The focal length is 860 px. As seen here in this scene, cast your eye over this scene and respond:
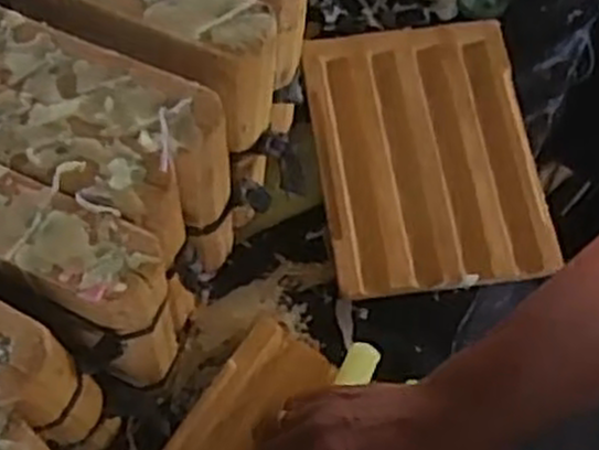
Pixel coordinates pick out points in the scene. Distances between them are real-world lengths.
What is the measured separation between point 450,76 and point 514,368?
0.307 metres

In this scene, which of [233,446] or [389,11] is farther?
[389,11]

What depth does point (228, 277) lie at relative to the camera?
0.652 meters

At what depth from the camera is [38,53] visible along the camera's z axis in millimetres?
472

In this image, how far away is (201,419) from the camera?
1.907 feet

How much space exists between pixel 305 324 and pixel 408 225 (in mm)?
106

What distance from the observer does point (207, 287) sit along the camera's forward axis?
64.3 centimetres

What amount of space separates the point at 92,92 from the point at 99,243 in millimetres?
91

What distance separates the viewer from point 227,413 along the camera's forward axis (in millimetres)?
587

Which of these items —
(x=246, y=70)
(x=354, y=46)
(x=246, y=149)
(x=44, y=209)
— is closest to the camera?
(x=44, y=209)

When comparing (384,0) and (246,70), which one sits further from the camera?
(384,0)

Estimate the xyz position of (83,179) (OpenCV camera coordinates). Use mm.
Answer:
(-112, -24, 442)

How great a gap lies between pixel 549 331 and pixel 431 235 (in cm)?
19.9

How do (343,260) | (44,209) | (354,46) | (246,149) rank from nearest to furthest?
(44,209) → (246,149) → (343,260) → (354,46)

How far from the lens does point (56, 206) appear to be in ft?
1.427

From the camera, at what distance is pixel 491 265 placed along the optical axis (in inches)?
25.13

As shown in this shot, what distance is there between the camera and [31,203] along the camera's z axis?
17.07 inches

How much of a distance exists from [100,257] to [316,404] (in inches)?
6.93

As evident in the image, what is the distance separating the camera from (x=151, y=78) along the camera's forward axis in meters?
0.470

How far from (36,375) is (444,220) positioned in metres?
0.346

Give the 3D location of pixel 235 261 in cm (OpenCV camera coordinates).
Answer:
(-4.9, 2.8, 66.0)

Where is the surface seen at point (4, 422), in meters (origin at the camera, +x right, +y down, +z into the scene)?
(-0.136, 0.092, 0.389)

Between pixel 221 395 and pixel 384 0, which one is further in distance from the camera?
pixel 384 0
